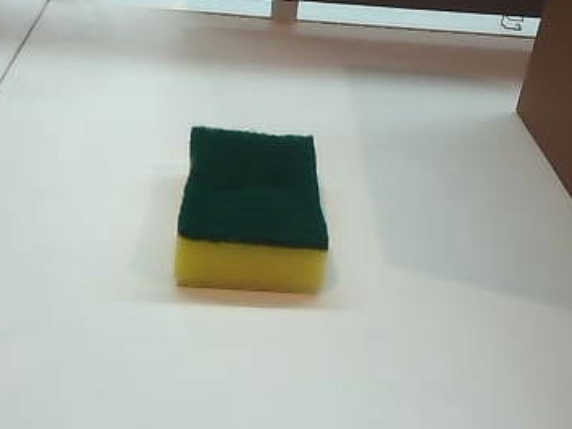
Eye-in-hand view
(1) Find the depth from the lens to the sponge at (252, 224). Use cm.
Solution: 33.8
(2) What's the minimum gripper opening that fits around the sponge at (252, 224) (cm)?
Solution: 6.8
